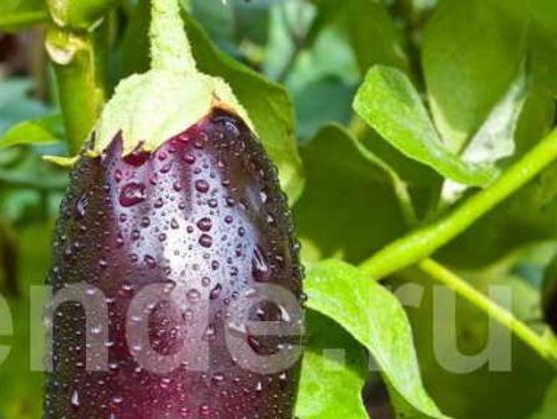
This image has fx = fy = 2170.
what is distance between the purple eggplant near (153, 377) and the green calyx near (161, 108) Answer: 3.2 inches.
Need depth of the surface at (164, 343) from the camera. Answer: 24.9 inches.
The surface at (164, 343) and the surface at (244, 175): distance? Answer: 2.2 inches.
